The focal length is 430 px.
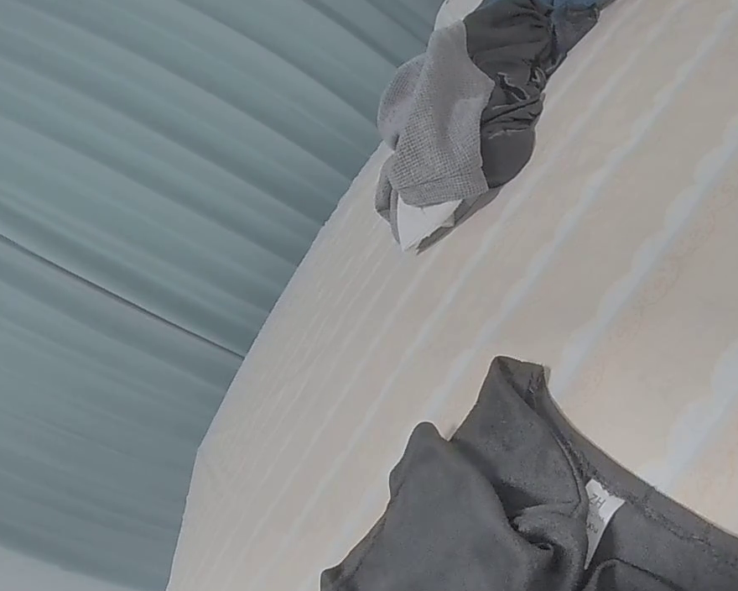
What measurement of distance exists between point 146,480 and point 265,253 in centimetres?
118.8

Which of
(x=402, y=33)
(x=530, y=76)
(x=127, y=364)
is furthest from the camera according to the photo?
(x=127, y=364)

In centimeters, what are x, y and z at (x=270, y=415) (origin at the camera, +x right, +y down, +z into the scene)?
(-16.1, 18.2, 68.0)

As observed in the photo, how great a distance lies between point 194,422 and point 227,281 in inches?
24.90

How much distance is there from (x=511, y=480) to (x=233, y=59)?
1626 millimetres

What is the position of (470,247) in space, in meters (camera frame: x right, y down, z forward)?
(0.081, -0.041, 0.355)

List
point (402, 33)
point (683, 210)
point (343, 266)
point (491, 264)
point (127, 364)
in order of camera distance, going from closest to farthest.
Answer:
point (683, 210)
point (491, 264)
point (343, 266)
point (402, 33)
point (127, 364)

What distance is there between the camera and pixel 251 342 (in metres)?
1.731

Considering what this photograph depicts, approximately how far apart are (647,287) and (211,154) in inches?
62.18

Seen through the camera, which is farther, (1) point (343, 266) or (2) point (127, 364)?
(2) point (127, 364)

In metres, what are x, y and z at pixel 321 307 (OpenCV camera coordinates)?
(-0.078, 0.019, 0.733)

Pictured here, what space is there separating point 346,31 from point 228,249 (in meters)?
0.846

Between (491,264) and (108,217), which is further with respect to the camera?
(108,217)

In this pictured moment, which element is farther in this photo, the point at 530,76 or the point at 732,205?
the point at 530,76

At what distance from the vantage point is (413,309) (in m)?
0.385

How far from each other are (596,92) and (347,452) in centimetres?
36.3

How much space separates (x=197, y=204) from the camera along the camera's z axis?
1.562 m

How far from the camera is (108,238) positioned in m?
1.543

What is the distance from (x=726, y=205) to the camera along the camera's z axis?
156 millimetres

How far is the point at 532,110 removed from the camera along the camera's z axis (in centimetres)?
38.9

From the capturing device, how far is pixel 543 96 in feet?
1.352

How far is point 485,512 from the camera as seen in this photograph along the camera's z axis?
153 mm

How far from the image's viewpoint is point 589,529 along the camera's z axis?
0.128 meters
